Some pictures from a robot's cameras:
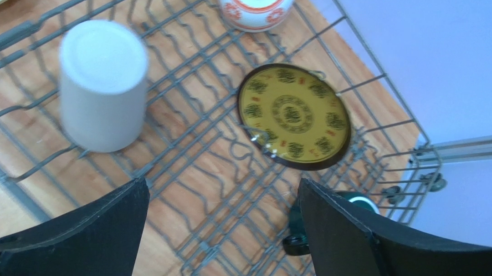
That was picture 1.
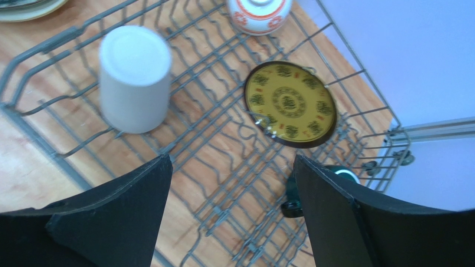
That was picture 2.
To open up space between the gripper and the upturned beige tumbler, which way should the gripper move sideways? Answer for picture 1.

right

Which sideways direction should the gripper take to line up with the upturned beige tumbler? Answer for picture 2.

left

